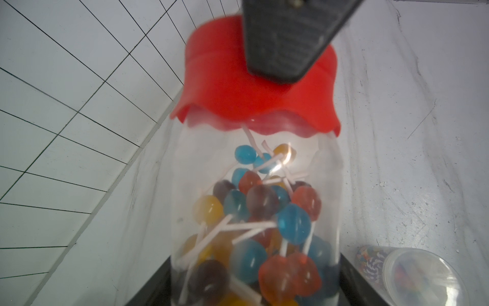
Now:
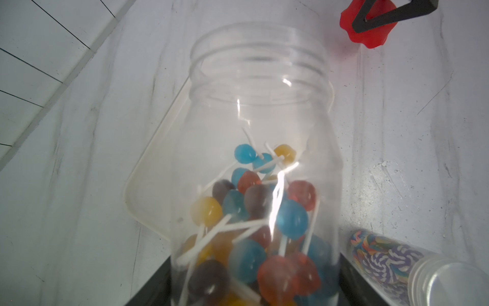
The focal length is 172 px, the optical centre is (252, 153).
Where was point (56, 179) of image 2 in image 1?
[132, 211]
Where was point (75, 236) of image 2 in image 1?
[141, 253]
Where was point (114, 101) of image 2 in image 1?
[170, 155]
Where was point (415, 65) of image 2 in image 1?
[397, 99]
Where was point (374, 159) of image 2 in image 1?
[372, 180]
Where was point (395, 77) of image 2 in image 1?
[381, 111]
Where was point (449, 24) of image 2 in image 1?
[424, 63]
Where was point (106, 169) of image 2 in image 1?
[163, 203]
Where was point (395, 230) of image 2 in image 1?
[403, 245]
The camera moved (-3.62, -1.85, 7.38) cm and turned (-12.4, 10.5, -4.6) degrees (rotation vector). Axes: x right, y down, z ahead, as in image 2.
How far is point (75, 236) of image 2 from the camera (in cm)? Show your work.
Match in image 1: (141, 253)
Lens distortion: small, but non-square pixels can throw off triangulation
Depth by eye ≈ 24.4 cm
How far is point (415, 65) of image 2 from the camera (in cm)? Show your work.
Match in image 1: (397, 99)
Lens distortion: small, but non-square pixels can throw off triangulation
Depth by eye ≈ 28.2 cm
